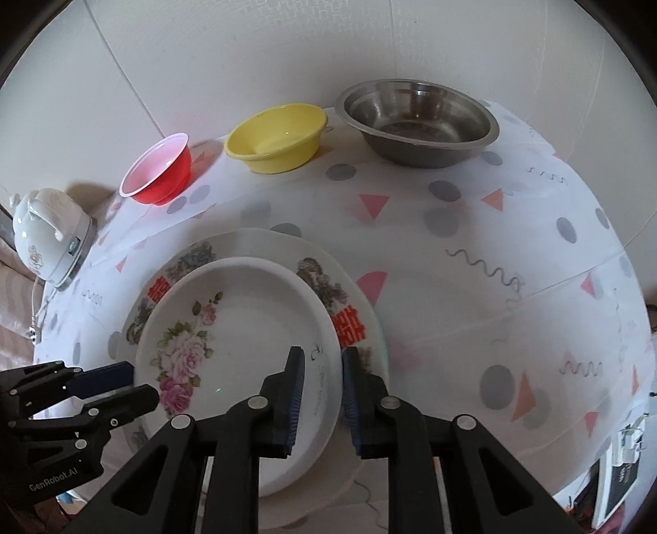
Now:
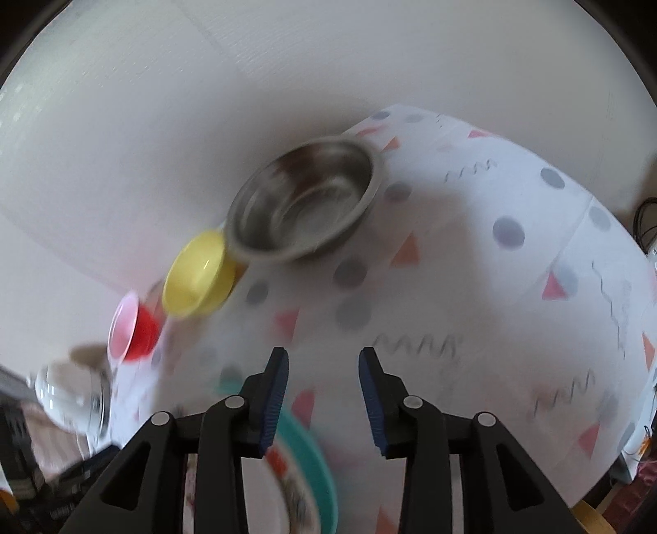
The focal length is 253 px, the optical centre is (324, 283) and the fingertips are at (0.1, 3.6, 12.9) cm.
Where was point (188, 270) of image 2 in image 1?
[265, 129]
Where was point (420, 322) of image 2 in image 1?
[497, 254]
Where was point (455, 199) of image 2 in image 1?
[534, 187]
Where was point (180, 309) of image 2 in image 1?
[243, 154]
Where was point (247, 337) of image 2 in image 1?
[318, 203]
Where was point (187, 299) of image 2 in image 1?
[252, 152]
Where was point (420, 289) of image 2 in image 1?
[500, 230]
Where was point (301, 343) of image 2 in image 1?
[383, 226]
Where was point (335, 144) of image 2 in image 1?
[460, 99]
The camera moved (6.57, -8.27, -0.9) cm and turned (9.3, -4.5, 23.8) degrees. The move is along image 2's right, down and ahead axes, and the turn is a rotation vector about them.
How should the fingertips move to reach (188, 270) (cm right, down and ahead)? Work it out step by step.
In image 1: (265, 129)
Lens distortion: too large to triangulate
Depth by eye ≈ 29.7 cm
Right of the camera ≈ -17.9 cm
Down from the camera ≈ -1.8 cm
Offset = (right, down, depth) − fingertips = (-17.9, -1.8, 29.7) − (0.1, 3.6, 12.9) = (-18.0, -5.4, 16.8) cm
If I closed now, would that point be between the fingertips? no
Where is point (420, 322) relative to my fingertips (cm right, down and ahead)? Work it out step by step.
In image 1: (497, 254)
Lens distortion: too large to triangulate
Depth by eye ≈ 17.1 cm
Right of the camera ≈ 6.9 cm
Down from the camera ≈ 2.8 cm
Offset = (right, down, depth) − fingertips = (6.9, 2.8, 17.1) − (0.1, 3.6, 12.9) = (6.8, -0.8, 4.2) cm
If I closed now, would that point be between the fingertips? no
